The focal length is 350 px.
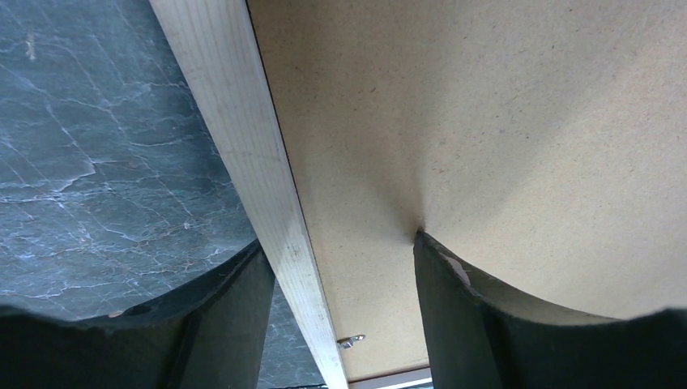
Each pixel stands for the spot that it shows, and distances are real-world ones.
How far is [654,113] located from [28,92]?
0.190m

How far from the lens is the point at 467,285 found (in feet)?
0.285

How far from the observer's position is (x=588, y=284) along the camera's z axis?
8.45 inches

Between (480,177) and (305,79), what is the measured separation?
0.249ft

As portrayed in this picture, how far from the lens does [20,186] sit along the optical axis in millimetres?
109

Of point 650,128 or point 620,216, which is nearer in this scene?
point 650,128

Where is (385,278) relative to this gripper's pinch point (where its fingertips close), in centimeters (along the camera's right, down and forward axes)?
(2.0, 2.2, 2.5)

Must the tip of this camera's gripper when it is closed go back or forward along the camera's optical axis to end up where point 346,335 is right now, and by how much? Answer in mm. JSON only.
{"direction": "forward", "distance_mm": 68}

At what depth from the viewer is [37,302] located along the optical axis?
0.512ft

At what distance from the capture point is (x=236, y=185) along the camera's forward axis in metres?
0.105

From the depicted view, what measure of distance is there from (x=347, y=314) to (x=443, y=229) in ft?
0.263

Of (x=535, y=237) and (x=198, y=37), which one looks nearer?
(x=198, y=37)

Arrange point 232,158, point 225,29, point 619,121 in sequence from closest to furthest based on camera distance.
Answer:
point 225,29, point 232,158, point 619,121

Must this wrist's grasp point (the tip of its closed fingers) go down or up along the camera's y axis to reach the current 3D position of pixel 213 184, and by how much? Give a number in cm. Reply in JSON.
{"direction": "up", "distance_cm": 2.3}

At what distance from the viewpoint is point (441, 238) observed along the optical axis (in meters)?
0.157

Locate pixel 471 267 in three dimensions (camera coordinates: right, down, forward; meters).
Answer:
(0.035, 0.021, 0.100)

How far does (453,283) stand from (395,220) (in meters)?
0.054

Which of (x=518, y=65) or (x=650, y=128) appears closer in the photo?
(x=518, y=65)

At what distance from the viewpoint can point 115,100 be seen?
0.309 ft

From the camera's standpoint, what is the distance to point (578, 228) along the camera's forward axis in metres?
0.166

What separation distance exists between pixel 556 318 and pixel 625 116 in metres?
0.098

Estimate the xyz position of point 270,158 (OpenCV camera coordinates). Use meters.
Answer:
(-0.022, -0.011, 0.101)

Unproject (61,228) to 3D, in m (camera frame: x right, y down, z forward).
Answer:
(-0.104, 0.012, 0.126)

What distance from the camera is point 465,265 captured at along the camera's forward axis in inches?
4.03

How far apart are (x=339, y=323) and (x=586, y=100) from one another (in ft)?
0.531

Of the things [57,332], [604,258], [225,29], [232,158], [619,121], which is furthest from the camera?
[604,258]

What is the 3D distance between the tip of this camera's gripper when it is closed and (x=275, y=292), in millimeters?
61
